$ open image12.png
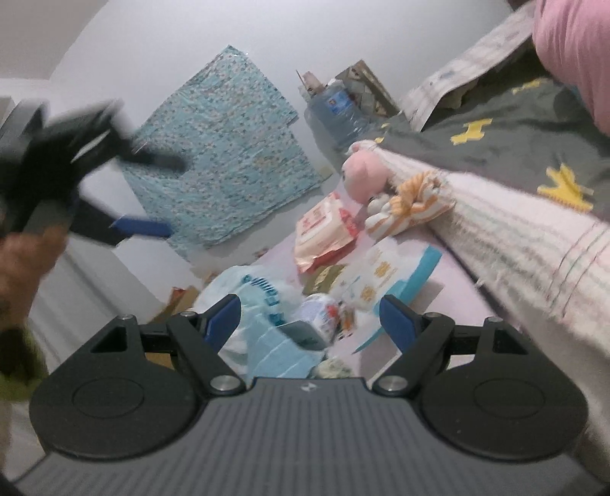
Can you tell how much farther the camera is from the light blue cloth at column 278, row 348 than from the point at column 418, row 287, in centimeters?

7.7 cm

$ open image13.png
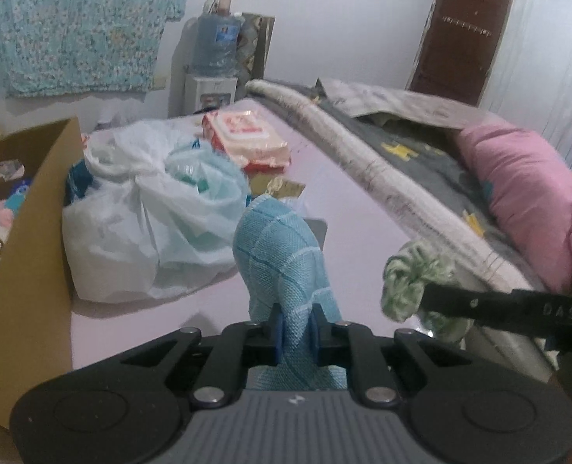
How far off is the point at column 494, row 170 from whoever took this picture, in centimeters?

46.4 cm

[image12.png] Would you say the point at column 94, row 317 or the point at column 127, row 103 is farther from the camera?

the point at column 127, row 103

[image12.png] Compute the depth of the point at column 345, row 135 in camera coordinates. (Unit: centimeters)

169.8 cm

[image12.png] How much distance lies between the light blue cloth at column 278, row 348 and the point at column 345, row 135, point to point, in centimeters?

160.0 cm

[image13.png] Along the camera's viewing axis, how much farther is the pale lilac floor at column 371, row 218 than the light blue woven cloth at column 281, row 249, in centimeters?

25.8 cm

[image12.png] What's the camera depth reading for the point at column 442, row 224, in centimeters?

31.7 cm

